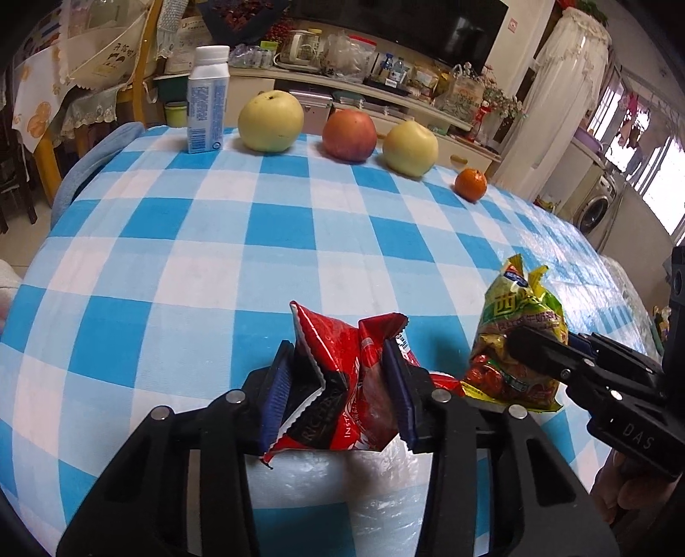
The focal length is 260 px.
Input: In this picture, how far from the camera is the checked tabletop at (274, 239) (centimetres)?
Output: 19.7
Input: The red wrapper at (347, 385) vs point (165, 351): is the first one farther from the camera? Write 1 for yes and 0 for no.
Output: 0
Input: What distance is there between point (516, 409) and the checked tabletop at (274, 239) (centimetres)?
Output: 18.6
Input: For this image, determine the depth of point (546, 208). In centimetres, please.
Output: 159.8
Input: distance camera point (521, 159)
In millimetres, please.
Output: 1313
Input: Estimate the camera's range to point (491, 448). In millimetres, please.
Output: 59
